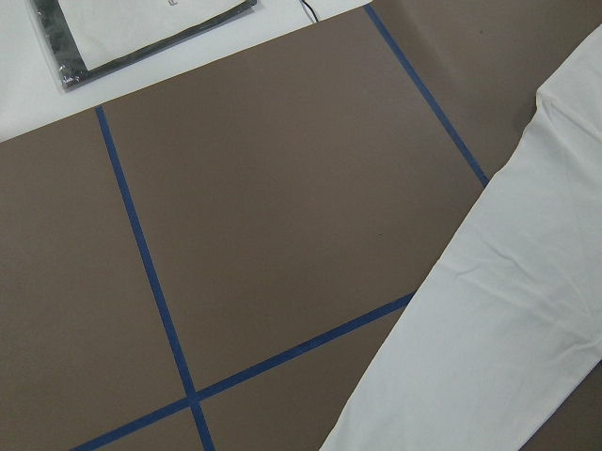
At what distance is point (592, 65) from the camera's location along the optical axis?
1.883 feet

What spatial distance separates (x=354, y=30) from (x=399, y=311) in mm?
395

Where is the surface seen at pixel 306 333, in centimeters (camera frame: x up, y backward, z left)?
(-11.2, -46.7, -0.5)

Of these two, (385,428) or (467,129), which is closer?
(385,428)

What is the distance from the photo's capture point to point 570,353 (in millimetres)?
445

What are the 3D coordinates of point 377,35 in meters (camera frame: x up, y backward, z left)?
(0.269, -0.608, -0.106)

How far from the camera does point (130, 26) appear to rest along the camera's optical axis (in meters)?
0.767

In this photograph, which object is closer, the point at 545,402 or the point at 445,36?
the point at 545,402

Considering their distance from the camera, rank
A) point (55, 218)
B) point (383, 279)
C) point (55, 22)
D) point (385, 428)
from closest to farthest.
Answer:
point (385, 428)
point (383, 279)
point (55, 218)
point (55, 22)

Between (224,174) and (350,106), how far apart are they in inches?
7.28

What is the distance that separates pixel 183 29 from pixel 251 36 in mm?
120

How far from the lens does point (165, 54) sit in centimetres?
74.5

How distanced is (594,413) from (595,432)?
1.7cm

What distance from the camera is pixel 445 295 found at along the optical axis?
18.63 inches

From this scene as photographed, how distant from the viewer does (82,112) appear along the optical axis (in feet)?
1.912

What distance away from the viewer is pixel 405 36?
606 millimetres

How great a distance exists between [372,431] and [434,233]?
222 mm

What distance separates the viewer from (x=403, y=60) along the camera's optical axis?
23.25 inches

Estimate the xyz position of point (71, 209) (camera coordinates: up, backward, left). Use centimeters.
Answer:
(2.2, -53.0, 27.8)

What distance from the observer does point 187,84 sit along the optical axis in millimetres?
591

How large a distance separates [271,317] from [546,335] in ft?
0.946

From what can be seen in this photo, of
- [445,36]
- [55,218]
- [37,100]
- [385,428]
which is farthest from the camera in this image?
[37,100]
